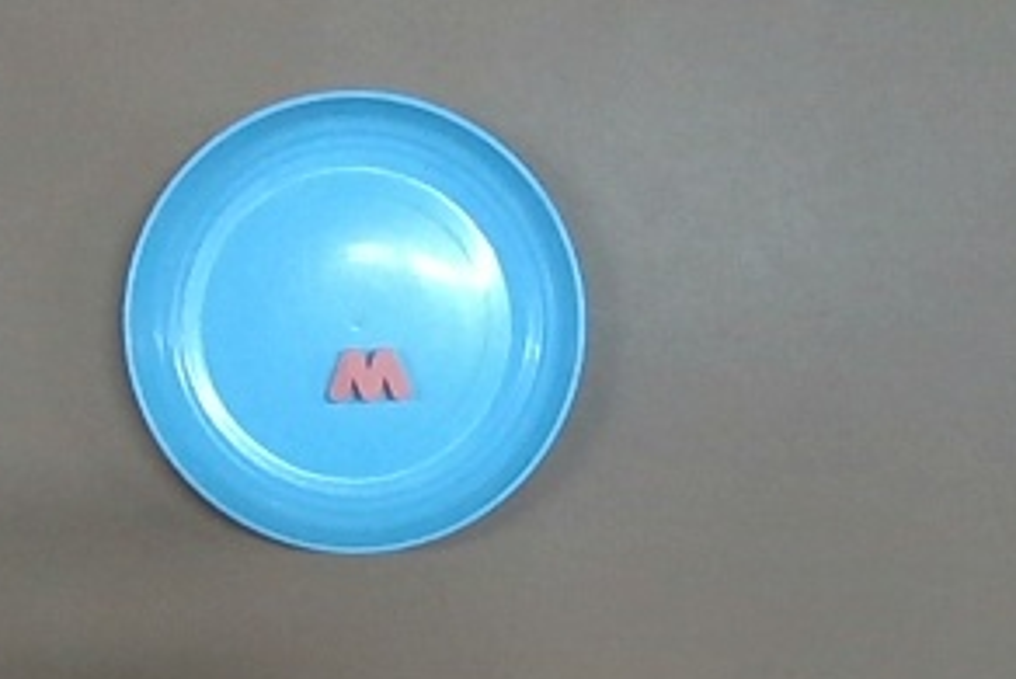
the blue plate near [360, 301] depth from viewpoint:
597 millimeters
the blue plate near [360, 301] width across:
197 millimeters
